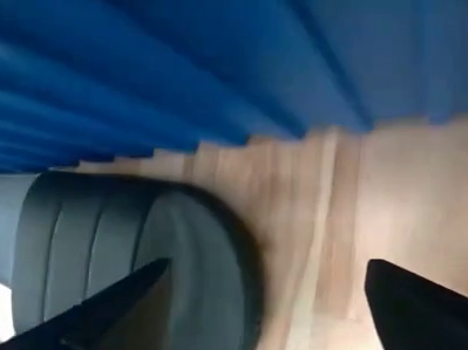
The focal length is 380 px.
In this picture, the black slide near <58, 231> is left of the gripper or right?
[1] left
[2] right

[1] left

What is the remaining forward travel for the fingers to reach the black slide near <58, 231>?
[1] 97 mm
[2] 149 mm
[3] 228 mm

[1] 97 mm

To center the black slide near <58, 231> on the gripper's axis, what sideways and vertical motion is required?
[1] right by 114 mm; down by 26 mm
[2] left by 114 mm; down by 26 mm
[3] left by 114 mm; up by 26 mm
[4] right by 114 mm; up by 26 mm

[2] left by 114 mm; down by 26 mm

